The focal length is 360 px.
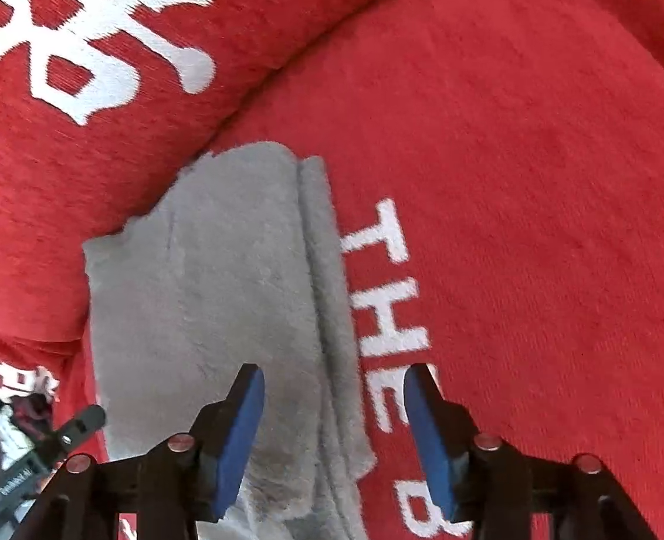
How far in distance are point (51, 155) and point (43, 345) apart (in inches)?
16.14

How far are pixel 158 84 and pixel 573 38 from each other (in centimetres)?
23.0

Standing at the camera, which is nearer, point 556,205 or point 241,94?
point 556,205

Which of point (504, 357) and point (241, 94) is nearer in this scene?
point (504, 357)

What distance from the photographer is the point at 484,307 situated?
134 mm

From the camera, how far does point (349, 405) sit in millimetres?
154

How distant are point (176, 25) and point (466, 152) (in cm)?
16.5

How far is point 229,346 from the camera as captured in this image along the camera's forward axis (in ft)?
0.586

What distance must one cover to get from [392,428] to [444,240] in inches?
3.34

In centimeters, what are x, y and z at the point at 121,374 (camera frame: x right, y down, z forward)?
(-14.4, 7.0, 20.8)

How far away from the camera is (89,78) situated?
0.151 m

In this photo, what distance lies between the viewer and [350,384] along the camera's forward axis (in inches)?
6.13

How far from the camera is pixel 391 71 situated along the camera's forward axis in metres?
0.170

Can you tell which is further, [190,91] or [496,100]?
[190,91]

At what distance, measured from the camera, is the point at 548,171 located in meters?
0.126

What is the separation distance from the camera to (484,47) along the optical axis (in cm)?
14.3

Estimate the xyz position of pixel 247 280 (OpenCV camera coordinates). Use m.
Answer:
(-0.043, 0.005, 0.183)

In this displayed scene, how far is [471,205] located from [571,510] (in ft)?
0.396

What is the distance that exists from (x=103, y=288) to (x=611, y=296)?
0.321 metres

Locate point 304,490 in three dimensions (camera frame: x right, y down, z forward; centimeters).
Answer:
(-1.2, 9.4, 13.4)

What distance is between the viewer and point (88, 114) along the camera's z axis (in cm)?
17.1
